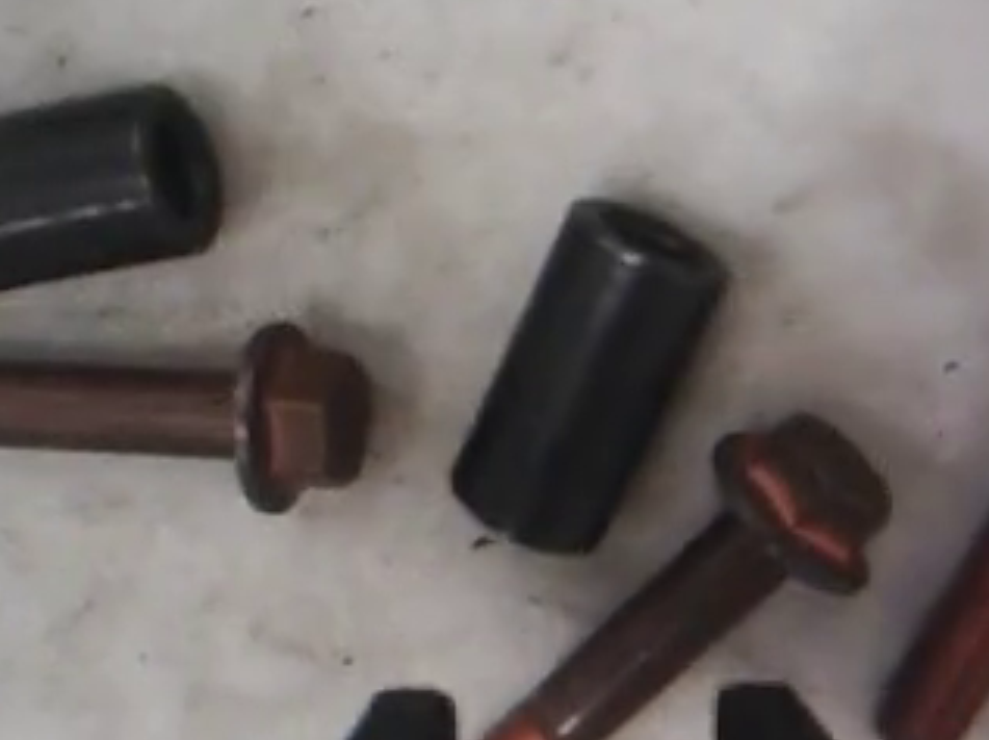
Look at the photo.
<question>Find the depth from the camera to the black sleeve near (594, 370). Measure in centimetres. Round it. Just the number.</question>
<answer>15</answer>
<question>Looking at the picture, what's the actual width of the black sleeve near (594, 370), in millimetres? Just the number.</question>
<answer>17</answer>
